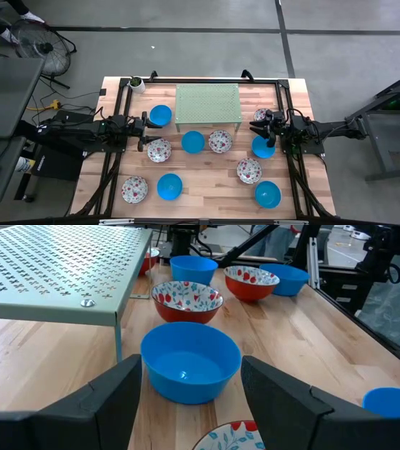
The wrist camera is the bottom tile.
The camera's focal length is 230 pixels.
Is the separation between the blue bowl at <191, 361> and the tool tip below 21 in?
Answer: Yep
